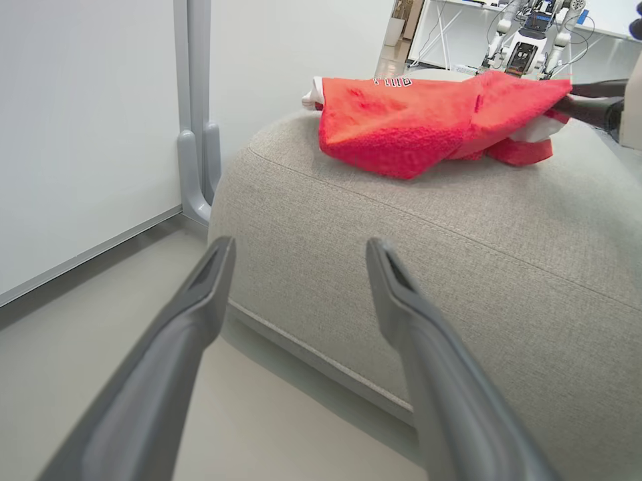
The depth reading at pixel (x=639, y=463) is 30.3 cm.
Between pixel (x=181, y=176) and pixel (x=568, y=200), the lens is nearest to pixel (x=568, y=200).
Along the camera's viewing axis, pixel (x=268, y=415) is 45.5 cm out.
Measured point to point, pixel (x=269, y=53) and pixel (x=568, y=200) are 65.4 cm apart.
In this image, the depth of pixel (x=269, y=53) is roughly 72.0 cm.
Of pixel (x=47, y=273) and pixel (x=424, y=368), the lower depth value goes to pixel (x=424, y=368).
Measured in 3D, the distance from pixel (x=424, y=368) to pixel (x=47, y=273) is 59.5 cm.
